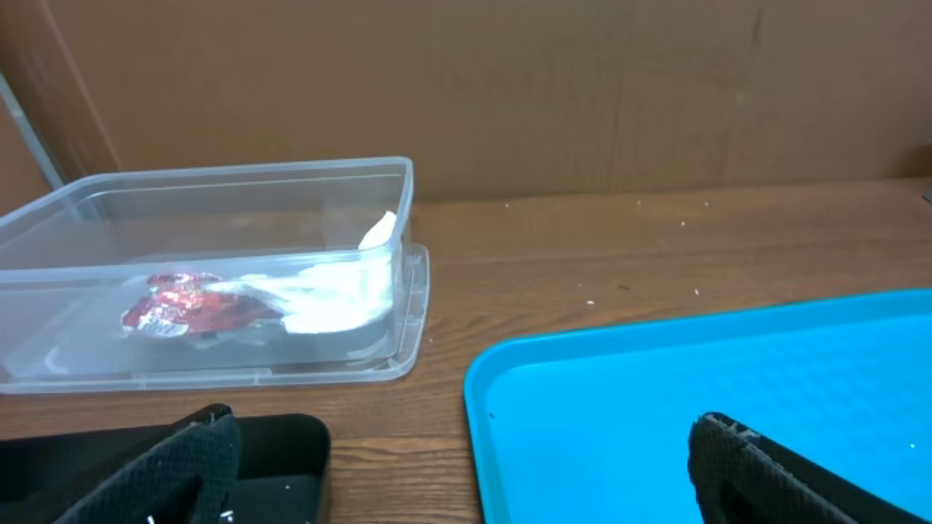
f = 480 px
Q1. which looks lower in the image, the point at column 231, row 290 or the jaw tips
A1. the jaw tips

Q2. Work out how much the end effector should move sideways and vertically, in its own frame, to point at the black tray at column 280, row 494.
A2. 10.5 centimetres to the left and 15.9 centimetres down

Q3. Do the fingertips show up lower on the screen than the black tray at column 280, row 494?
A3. no

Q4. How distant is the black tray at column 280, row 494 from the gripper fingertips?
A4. around 21.9 centimetres

